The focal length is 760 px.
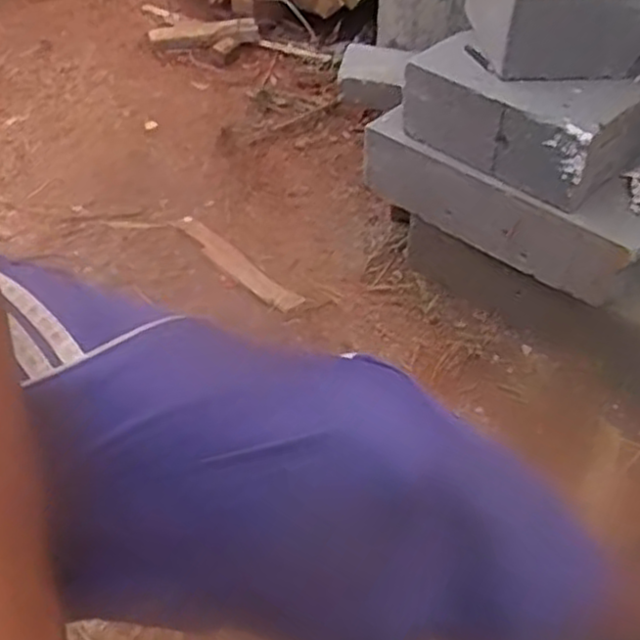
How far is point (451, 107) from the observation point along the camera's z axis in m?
0.902

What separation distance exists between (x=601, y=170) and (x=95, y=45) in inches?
47.71

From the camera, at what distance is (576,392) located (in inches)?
37.28

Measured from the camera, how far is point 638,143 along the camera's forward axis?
94.4cm

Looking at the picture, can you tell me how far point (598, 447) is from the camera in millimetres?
904

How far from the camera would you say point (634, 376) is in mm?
935

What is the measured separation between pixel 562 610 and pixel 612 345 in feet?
1.677

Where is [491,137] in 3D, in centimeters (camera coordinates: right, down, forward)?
(20.1, -21.3, 88.0)

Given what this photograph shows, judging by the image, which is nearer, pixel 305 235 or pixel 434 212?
pixel 434 212

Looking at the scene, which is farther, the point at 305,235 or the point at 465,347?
the point at 305,235

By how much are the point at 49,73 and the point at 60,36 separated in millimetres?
232

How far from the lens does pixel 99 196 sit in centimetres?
127.3

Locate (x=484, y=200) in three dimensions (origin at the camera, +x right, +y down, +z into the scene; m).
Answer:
(0.204, -0.149, 0.935)

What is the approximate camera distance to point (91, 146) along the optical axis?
1378 millimetres

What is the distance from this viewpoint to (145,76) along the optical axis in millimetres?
1607

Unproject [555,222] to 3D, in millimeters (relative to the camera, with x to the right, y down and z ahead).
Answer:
(278, -115, 888)

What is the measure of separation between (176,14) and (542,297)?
1.178 metres

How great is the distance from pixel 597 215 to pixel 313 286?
39.8 centimetres

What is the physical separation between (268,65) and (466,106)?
0.845 meters

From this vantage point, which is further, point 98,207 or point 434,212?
point 98,207

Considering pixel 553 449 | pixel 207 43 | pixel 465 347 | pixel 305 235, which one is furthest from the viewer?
pixel 207 43

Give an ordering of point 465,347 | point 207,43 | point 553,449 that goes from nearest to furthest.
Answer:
point 553,449 < point 465,347 < point 207,43

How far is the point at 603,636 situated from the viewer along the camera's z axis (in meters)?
0.726
